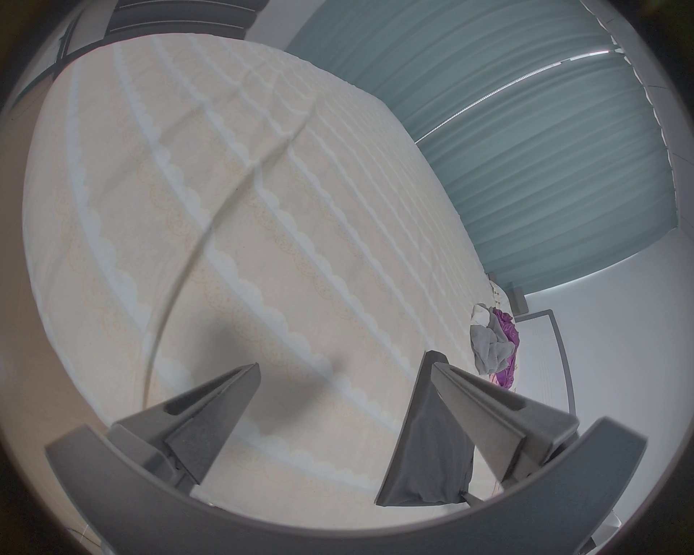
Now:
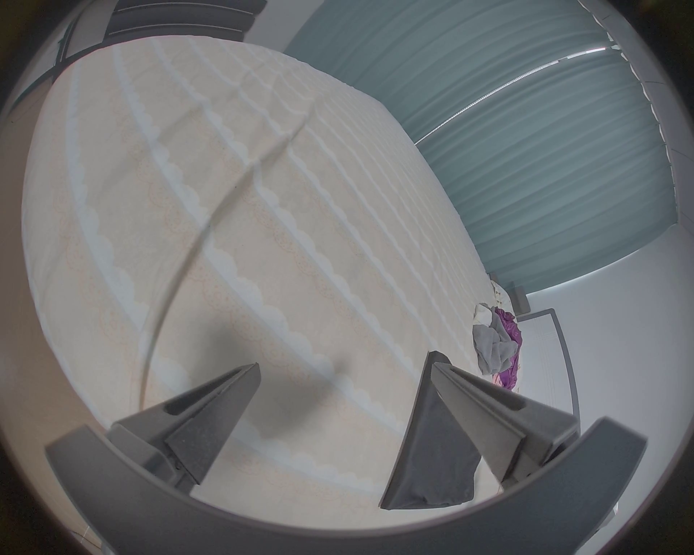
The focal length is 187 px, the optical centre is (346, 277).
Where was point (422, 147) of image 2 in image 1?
[422, 146]
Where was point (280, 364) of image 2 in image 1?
[279, 363]
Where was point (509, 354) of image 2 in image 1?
[506, 355]
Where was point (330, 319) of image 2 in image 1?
[329, 320]
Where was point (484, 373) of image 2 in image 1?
[481, 373]
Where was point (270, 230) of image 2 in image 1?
[270, 232]
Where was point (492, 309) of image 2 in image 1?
[490, 309]
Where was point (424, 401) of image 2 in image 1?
[420, 401]
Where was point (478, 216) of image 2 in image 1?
[478, 216]
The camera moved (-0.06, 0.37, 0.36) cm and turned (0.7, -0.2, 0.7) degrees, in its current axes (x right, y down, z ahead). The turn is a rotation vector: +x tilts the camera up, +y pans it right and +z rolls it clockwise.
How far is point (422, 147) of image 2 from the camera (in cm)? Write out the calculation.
Same point in image 1: (422, 146)
Lens distortion: too large to triangulate
Depth by eye ~ 119.3 cm
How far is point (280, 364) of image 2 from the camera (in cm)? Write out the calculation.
Same point in image 1: (279, 363)
Lens distortion: too large to triangulate
Depth by eye ~ 12.9 cm
